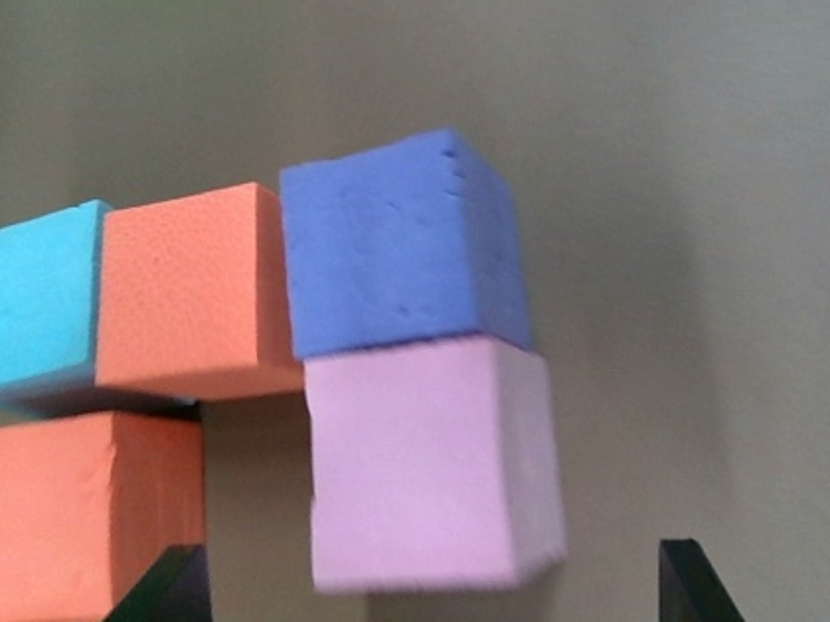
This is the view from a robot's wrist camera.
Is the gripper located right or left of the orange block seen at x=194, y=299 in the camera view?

Right.

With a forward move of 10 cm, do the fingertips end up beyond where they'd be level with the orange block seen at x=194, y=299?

Yep.

